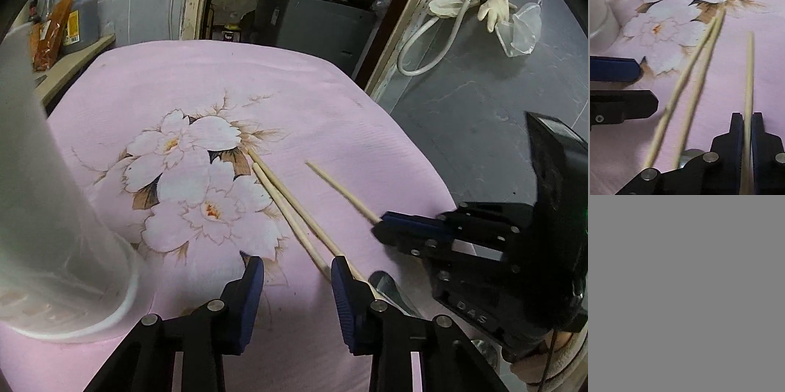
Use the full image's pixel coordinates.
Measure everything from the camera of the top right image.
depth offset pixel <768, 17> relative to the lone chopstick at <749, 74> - 2.3 centimeters
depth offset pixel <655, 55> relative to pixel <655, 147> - 3.6 centimeters
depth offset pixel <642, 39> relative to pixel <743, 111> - 5.1 centimeters
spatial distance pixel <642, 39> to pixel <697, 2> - 6.8 centimeters
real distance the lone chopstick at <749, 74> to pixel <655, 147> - 8.4 centimeters
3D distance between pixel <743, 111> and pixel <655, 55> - 8.9 centimeters
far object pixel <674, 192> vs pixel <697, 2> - Pixel <697, 2>
